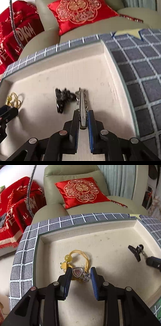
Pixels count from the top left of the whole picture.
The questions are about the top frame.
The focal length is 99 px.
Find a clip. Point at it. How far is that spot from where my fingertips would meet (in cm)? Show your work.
Where the fingertips would meet: pixel (83, 116), depth ≈ 12.9 cm
Clip: pixel (62, 99), depth ≈ 14.0 cm
Ahead = object depth - fingertip depth = 14.0 - 12.9 = 1.1 cm
Right of the fingertips ≈ -3.0 cm
Down from the fingertips ≈ -2.2 cm
Total distance = √(ahead² + right² + down²) = √(1.1² + (-3.0)² + (-2.2)²) = 3.9 cm
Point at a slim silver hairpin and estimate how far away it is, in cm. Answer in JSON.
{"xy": [83, 106], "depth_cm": 13.5}
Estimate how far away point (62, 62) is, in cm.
20.2
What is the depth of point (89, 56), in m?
0.193
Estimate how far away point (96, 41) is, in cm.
16.9
